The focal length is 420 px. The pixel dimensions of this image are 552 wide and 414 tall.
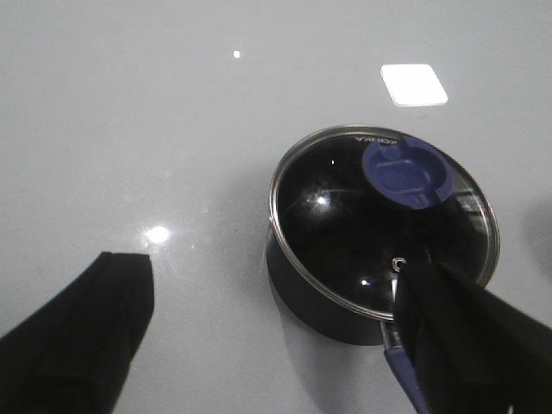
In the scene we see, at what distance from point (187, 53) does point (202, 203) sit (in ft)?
0.755

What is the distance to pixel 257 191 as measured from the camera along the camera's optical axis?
0.425 meters

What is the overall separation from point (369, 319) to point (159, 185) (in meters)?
0.242

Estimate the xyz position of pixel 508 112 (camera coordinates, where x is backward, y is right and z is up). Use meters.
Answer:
(-0.542, 0.295, 0.096)

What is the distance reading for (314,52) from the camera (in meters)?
0.570

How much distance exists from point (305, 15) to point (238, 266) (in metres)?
0.411

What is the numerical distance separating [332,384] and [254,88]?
33.7 cm

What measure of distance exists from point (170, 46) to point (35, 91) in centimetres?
16.6

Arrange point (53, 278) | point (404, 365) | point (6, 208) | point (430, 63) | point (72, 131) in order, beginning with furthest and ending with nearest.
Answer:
point (430, 63) > point (72, 131) > point (6, 208) > point (53, 278) > point (404, 365)

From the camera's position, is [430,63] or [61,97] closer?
[61,97]

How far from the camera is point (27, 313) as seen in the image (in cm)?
33.3

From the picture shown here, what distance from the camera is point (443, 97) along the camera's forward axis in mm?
545

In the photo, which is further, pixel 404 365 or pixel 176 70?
pixel 176 70

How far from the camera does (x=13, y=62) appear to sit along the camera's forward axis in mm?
490

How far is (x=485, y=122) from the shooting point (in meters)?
0.525

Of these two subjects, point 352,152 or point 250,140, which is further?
point 250,140

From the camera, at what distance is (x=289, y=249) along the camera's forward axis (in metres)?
0.290

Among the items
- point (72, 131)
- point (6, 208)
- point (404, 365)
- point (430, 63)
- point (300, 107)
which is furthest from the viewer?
point (430, 63)

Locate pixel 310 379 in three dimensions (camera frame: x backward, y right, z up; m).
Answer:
(-0.328, 0.026, -0.148)

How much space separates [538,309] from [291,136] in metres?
0.290

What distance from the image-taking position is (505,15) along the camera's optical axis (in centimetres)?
68.5

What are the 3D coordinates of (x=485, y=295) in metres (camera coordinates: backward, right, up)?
(-0.088, 0.043, -0.022)

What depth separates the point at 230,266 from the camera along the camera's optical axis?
375 millimetres
